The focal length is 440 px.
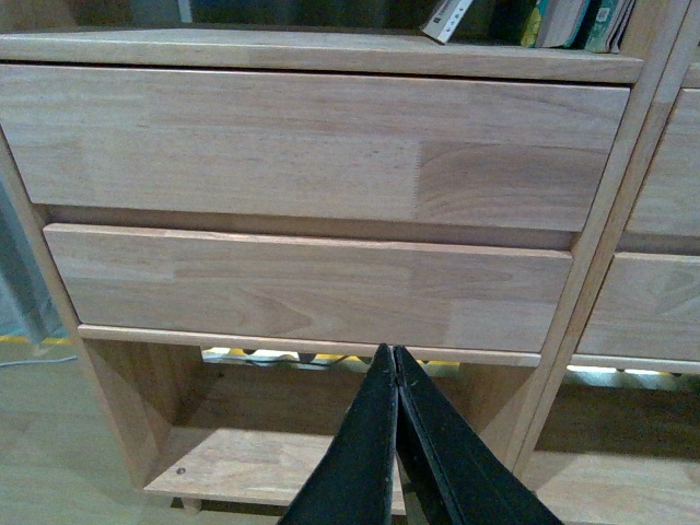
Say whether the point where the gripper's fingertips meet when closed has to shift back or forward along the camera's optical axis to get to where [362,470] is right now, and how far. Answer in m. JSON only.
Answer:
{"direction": "back", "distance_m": 0.039}

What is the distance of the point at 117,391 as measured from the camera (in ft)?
2.029

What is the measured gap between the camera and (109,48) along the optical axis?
0.357 m

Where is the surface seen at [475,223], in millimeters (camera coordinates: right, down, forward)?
(122, -44, 422)

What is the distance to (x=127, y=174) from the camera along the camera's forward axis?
16.41 inches

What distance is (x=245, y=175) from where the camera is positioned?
0.409m

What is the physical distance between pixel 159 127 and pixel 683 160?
0.467 meters

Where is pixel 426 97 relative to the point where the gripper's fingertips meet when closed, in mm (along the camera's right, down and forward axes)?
(55, -164, 261)

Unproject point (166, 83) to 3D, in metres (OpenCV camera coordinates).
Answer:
(-0.155, -0.157, 0.369)

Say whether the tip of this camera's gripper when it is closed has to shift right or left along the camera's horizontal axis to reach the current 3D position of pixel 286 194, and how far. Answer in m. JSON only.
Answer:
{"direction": "left", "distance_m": 0.069}

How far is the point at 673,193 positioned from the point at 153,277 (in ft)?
1.729

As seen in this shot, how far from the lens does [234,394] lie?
88.0 centimetres

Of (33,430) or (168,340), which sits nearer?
(168,340)

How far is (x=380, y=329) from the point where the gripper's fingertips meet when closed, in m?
0.400

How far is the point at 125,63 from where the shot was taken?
37.1 cm

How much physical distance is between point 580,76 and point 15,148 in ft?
1.670

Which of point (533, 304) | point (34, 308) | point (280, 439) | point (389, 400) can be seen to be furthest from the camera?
point (34, 308)

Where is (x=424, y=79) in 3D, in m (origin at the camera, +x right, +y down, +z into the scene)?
(0.062, -0.155, 0.355)

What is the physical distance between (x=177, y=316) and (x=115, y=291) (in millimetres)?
74

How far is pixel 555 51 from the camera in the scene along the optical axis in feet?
1.240

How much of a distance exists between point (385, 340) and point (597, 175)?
0.895 feet

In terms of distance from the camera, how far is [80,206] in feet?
1.445

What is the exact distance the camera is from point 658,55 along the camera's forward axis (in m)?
0.339

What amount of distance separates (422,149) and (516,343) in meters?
0.259

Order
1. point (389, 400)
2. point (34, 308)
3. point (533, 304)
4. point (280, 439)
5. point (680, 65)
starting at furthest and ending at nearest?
point (34, 308)
point (280, 439)
point (533, 304)
point (680, 65)
point (389, 400)

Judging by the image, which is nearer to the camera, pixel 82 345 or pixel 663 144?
pixel 663 144
